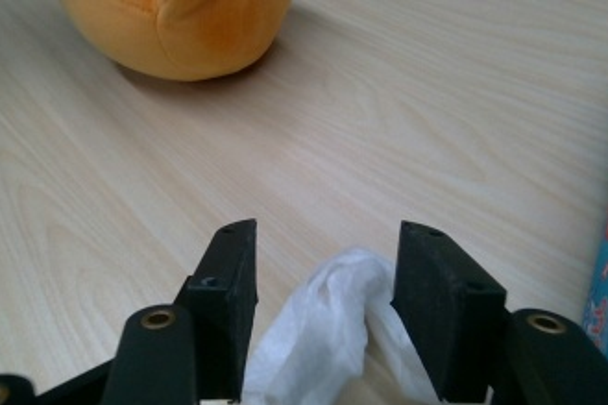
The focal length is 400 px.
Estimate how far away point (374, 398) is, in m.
0.144
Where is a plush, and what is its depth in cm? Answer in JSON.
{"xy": [178, 39], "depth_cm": 20.4}
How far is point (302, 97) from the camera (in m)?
0.243
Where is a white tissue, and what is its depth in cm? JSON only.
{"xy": [309, 355], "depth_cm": 12.9}
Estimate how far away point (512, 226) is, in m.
0.176
